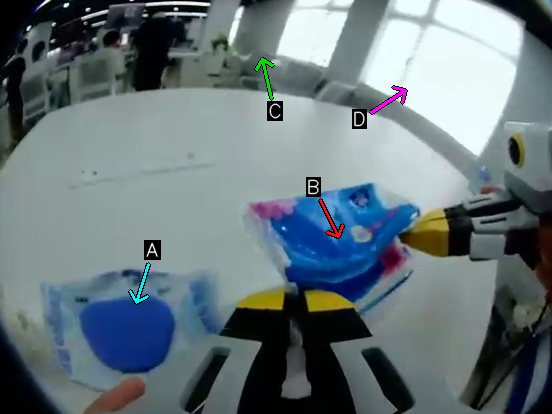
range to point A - 5.9 inches
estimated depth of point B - 5.3 inches
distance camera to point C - 86.0 inches
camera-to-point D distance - 65.2 inches
